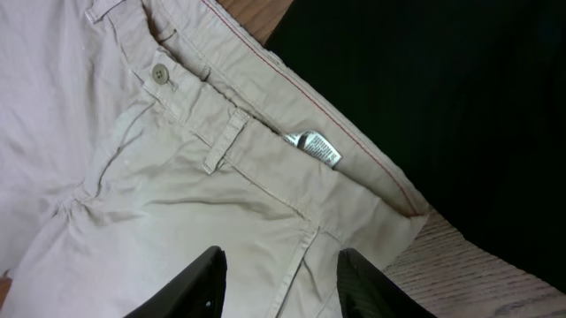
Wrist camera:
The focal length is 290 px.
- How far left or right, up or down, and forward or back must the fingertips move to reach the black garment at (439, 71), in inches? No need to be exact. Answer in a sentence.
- Move the gripper 3 inches to the right, 2 inches up and 4 inches forward.
